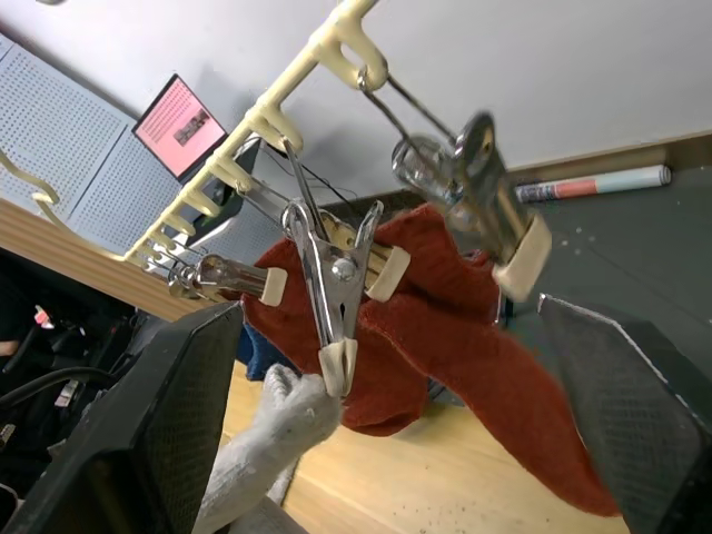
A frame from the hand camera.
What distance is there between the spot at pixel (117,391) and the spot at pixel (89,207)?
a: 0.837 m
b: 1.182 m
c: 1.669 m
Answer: c
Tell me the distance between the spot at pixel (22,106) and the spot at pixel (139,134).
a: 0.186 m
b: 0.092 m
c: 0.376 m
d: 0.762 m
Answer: c
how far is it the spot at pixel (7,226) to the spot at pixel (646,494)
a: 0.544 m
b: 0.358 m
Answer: a
